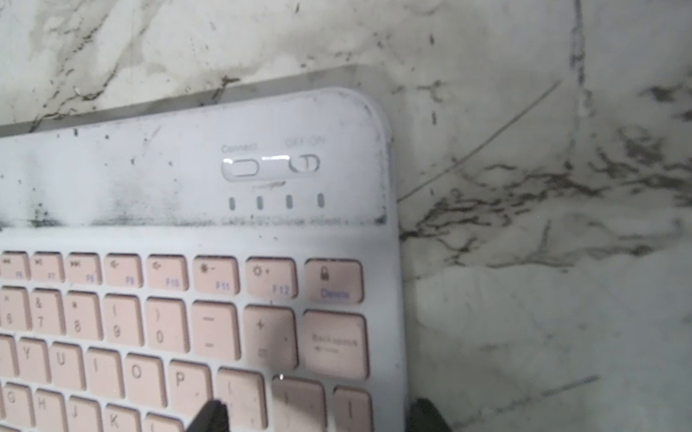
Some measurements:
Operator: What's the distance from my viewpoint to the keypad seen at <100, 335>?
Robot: Somewhere near 12.2 cm.
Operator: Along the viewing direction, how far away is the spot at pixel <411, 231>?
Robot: I'd estimate 9.4 cm.
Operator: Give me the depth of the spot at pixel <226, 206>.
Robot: It's about 10.2 cm away.
